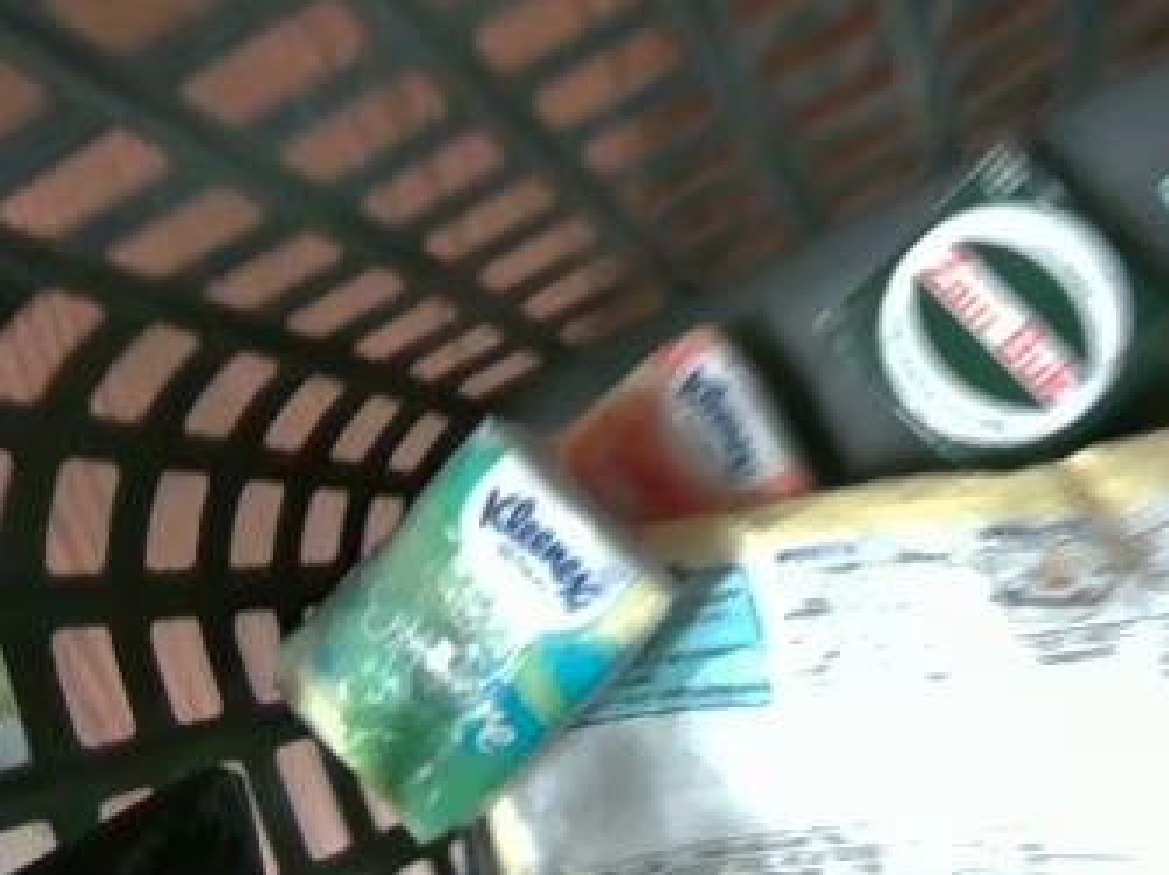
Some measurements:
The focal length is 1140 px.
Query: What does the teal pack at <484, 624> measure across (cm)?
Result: 7.2 cm
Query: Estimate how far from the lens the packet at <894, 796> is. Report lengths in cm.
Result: 24.7 cm
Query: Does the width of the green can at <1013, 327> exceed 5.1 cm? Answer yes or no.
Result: Yes
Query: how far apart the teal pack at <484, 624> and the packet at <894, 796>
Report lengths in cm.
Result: 9.6 cm
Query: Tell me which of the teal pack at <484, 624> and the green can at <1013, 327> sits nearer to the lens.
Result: The teal pack
